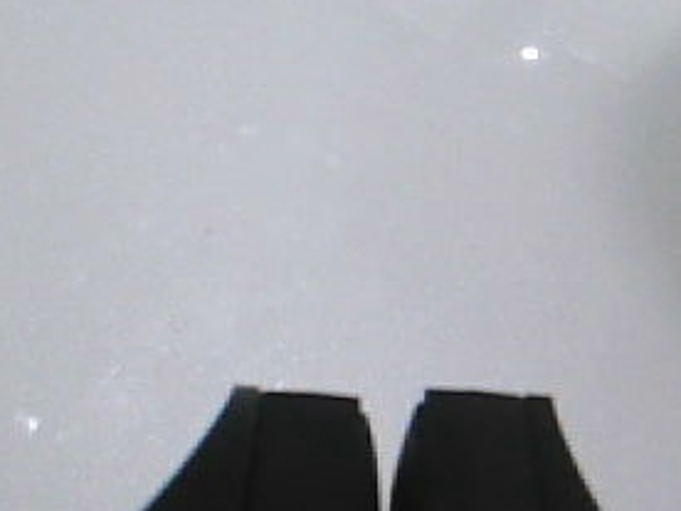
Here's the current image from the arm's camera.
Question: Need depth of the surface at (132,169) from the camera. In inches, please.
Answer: Approx. 17.7 in.

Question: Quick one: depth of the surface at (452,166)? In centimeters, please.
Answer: Approx. 46.0 cm.

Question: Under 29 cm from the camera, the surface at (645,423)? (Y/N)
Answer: N.

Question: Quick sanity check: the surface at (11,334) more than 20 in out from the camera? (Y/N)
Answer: N.

